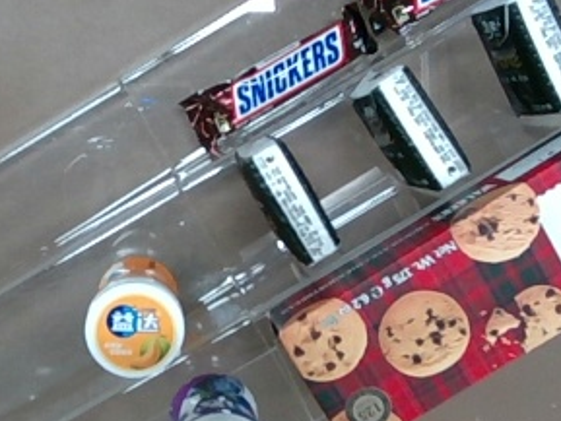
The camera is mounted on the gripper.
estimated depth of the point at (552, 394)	62.3 centimeters
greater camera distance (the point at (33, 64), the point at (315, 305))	The point at (33, 64)
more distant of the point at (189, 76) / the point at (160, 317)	The point at (189, 76)
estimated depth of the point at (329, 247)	44.2 centimeters
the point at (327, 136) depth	57.9 centimeters
